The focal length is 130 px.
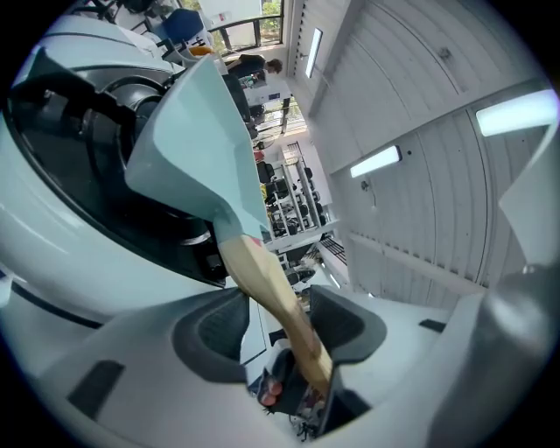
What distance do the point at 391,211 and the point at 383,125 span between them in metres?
1.435

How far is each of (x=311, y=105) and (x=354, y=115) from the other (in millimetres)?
1475

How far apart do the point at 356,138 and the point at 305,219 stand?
2196mm

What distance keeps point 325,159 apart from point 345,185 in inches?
37.12

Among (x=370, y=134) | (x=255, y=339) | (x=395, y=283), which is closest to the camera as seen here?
(x=255, y=339)

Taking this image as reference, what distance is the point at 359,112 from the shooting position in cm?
171.7

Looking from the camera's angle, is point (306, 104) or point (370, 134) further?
point (306, 104)

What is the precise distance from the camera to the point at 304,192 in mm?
3311

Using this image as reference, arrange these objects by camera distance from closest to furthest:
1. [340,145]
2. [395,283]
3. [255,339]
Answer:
[255,339], [395,283], [340,145]

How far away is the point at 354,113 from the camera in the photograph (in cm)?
182.3

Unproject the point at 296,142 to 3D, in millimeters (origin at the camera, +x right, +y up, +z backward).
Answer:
(621, 3250, -4818)

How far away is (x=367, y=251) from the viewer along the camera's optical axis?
3039mm

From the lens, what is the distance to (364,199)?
2.642 meters

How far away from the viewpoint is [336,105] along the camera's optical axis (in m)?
2.146

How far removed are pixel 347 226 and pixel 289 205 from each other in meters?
1.898

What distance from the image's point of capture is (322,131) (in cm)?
317.1

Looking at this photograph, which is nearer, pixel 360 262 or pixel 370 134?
pixel 370 134

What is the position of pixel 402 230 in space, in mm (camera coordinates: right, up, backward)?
(2081, -134, -1797)

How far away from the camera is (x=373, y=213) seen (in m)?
2.492

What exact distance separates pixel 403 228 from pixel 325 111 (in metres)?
3.156

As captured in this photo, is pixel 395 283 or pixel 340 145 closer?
pixel 395 283

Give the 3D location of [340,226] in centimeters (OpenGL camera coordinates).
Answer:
(178.0, -10.1, -371.6)

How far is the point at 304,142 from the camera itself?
4.800 m
